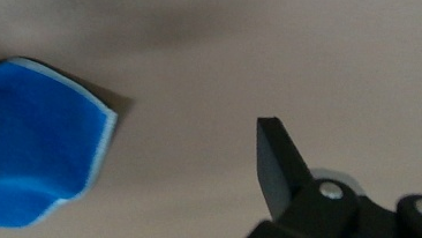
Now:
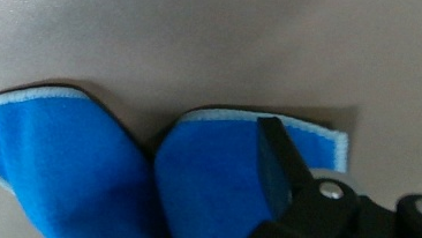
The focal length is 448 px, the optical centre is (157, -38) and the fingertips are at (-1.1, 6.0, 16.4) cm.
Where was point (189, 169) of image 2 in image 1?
out of view
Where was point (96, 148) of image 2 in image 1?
out of view
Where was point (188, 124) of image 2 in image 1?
[11, 65]
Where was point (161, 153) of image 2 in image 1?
out of view
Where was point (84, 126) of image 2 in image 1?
out of view
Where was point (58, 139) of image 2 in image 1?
out of view
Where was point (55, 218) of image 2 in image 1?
out of view
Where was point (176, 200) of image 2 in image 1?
out of view
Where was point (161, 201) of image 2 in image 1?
out of view
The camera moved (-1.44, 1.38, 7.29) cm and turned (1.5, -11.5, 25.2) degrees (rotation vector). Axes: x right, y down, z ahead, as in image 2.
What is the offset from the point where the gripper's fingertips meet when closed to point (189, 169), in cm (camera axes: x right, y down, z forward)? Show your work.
In image 1: out of view, so can't triangulate
Estimated depth ≈ 22.9 cm
Right of the camera = (x - centre x) · depth / focal length = (189 - 157) · 22.9 / 448 = 1.6 cm
Down from the camera = (y - centre y) · depth / focal length = (169 - (-38)) · 22.9 / 448 = 10.6 cm
Offset = (right, down, depth) - fingertips = (1.6, 10.6, 22.9) - (-1.1, 6.0, 16.4) = (2.7, 4.6, 6.5) cm
Would the fingertips close on that exact spot? no
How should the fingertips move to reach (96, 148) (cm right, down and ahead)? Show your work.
In image 1: out of view, so can't triangulate
Estimated depth ≈ 23.6 cm
Right of the camera = (x - centre x) · depth / focal length = (96 - 157) · 23.6 / 448 = -3.2 cm
Down from the camera = (y - centre y) · depth / focal length = (148 - (-38)) · 23.6 / 448 = 9.8 cm
Offset = (right, down, depth) - fingertips = (-3.2, 9.8, 23.6) - (-1.1, 6.0, 16.4) = (-2.1, 3.8, 7.2) cm
Would the fingertips close on that exact spot? no
